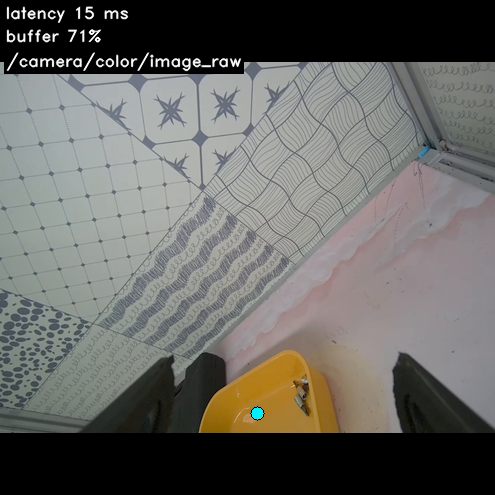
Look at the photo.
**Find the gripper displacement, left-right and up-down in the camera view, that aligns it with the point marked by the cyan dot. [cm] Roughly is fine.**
left 4 centimeters, down 35 centimeters

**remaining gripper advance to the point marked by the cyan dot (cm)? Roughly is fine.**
around 17 centimeters

